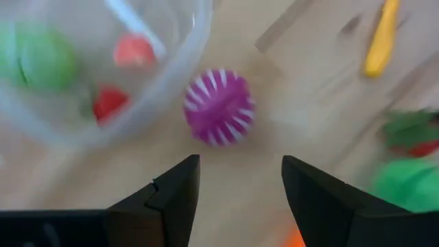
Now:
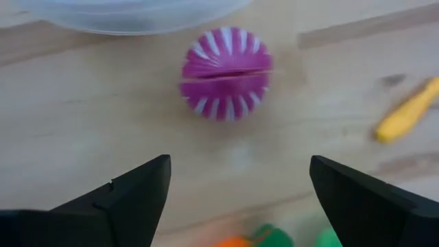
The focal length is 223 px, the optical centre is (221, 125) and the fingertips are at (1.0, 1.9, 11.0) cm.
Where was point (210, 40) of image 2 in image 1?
[193, 94]
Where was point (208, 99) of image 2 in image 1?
[213, 134]
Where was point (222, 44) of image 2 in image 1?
[201, 93]
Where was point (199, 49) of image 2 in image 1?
[189, 104]
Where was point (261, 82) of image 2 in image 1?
[245, 97]
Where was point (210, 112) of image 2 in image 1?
[220, 141]
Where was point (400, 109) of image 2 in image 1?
[375, 39]
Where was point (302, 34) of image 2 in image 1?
[257, 41]
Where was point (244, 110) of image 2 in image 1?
[244, 125]
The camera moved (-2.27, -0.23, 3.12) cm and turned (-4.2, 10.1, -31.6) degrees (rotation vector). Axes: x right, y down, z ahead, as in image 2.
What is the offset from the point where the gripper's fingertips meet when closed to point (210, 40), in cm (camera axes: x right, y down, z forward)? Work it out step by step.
In image 1: (193, 94)
Lens distortion: small
With the camera's turn undone = (193, 94) rotated by (4.2, -10.1, 31.6) degrees = (179, 55)
Parallax in x = 179 - 210 = -31 px
Pixels from centre = 179 - 221 = -42 px
Depth = (focal length * move right - pixels from centre * move ahead) / parallax = (223 * (-2.27) - (-42) * 3.12) / (-31) = (-506.21 - (-131.04)) / (-31) = -375.17 / (-31) = 12.1 cm
Right of the camera = (x - centre x) * depth / focal length = (210 - 221) * 12.1 / 223 = -0.6 cm
Down from the camera = (y - centre y) * depth / focal length = (40 - 125) * 12.1 / 223 = -4.6 cm
From the fingertips = (right, down, depth) - fingertips = (-0.6, -4.6, 12.1) - (1.0, 1.9, 11.0) = (-1.6, -6.5, 1.1) cm
Between the fingers? no
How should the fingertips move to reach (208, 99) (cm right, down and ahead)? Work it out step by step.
In image 1: (213, 134)
Lens distortion: small
With the camera's turn undone = (213, 134) rotated by (4.2, -10.1, 31.6) degrees = (176, 102)
Parallax in x = 176 - 208 = -32 px
Pixels from centre = 176 - 221 = -45 px
Depth = (focal length * move right - pixels from centre * move ahead) / parallax = (223 * (-2.27) - (-45) * 3.12) / (-32) = (-506.21 - (-140.4)) / (-32) = -365.81 / (-32) = 11.4 cm
Right of the camera = (x - centre x) * depth / focal length = (208 - 221) * 11.4 / 223 = -0.7 cm
Down from the camera = (y - centre y) * depth / focal length = (99 - 125) * 11.4 / 223 = -1.3 cm
From the fingertips = (right, down, depth) - fingertips = (-0.7, -1.3, 11.4) - (1.0, 1.9, 11.0) = (-1.7, -3.2, 0.4) cm
Between the fingers? no
